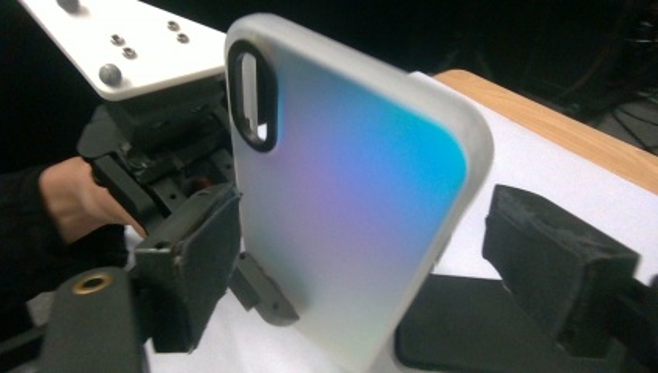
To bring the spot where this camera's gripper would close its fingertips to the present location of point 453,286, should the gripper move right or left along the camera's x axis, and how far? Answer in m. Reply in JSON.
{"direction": "right", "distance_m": 0.096}

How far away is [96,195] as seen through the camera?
198 mm

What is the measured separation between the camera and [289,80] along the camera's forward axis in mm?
88

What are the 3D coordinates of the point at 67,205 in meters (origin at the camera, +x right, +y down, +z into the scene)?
(-0.167, 0.013, 0.214)

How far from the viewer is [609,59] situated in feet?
3.927

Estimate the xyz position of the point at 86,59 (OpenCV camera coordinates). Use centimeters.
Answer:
(-8.1, -4.2, 11.2)

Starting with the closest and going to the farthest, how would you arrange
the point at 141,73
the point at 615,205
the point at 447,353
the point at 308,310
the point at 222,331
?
the point at 141,73 < the point at 308,310 < the point at 447,353 < the point at 222,331 < the point at 615,205

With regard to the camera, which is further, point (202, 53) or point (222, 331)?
point (222, 331)

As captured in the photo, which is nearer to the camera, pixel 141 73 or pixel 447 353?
pixel 141 73

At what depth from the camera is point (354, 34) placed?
1.236 meters

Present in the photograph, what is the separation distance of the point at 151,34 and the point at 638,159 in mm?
526

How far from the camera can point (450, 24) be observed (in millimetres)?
1404

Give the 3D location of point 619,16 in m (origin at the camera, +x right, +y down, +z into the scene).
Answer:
(0.964, -0.559, 1.110)

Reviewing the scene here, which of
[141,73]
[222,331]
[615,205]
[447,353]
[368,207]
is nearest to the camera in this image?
[368,207]

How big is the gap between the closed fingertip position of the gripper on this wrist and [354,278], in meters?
0.026

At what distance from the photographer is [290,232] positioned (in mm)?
125

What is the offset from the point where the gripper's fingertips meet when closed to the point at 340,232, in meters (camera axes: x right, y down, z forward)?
(-0.005, 0.008, -0.005)

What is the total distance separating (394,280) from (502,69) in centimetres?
154.9

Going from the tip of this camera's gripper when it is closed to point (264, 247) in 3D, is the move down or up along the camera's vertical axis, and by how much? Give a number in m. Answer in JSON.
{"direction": "down", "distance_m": 0.020}

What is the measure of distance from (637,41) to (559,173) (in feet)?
4.574

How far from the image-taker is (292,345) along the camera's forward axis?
0.877ft

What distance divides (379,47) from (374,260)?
1.360m

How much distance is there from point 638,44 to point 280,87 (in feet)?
5.834

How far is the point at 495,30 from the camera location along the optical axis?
132.8 cm

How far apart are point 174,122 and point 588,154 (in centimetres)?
48.0

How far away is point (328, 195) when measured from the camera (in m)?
0.102

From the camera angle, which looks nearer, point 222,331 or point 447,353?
point 447,353
